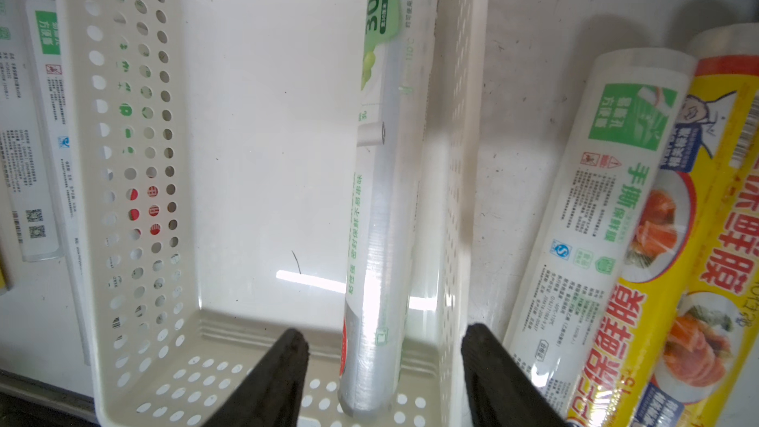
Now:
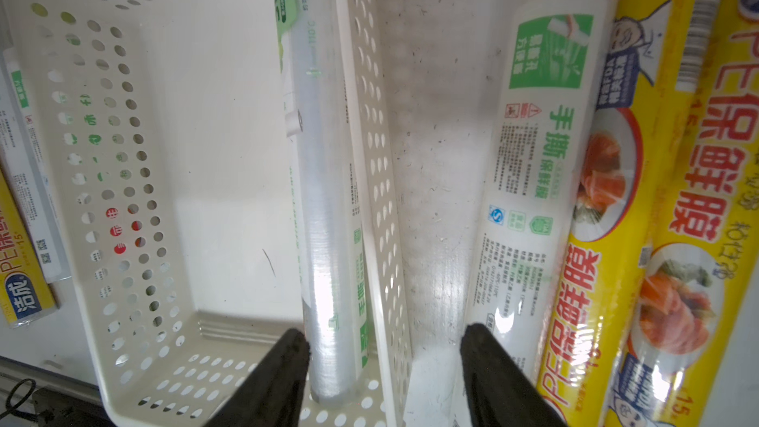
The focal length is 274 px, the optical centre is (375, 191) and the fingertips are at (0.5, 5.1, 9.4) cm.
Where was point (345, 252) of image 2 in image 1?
[401, 267]
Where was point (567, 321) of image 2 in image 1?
[605, 351]
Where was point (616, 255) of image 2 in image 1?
[656, 297]
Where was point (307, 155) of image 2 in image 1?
[383, 167]
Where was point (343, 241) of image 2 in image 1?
[403, 257]
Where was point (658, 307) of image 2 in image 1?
[683, 344]
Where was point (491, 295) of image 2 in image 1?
[546, 323]
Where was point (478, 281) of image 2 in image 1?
[531, 308]
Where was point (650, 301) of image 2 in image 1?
[676, 339]
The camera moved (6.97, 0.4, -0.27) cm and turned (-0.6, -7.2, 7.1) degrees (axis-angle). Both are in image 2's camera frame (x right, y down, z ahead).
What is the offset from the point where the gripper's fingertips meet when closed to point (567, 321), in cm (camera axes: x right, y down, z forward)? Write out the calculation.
In image 1: (605, 351)
Lens distortion: small
With the camera's turn undone = (605, 351) rotated by (0.6, 7.2, -7.1) degrees = (691, 332)
Disparity in x = 691 - 567 = 124 px
Pixels from centre = 691 - 375 = 316 px
Depth = (focal length · move right - pixels from centre · move ahead) / disparity = (274 · 6.97 - 316 · (-0.27)) / 124 = (1909.78 - (-85.32)) / 124 = 1995.1 / 124 = 16.1 cm
Right of the camera ≈ 11.3 cm
Down from the camera ≈ 7.1 cm
From the fingertips = (right, down, depth) - fingertips = (11.3, 7.1, 16.1) - (0.5, 5.1, 9.4) = (10.8, 2.0, 6.7) cm
If I closed now, would that point be between the fingertips? no
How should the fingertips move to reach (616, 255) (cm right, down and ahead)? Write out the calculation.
In image 1: (656, 297)
Lens distortion: small
With the camera's turn undone = (656, 297) rotated by (0.6, 7.2, -7.1) degrees = (750, 267)
Disparity in x = 750 - 616 = 134 px
Pixels from centre = 750 - 375 = 375 px
Depth = (focal length · move right - pixels from centre · move ahead) / disparity = (274 · 6.97 - 375 · (-0.27)) / 134 = (1909.78 - (-101.25)) / 134 = 2011.03 / 134 = 15.0 cm
Right of the camera ≈ 13.2 cm
Down from the camera ≈ 3.3 cm
From the fingertips = (right, down, depth) - fingertips = (13.2, 3.3, 15.0) - (0.5, 5.1, 9.4) = (12.7, -1.8, 5.6) cm
If I closed now, would that point be between the fingertips? no
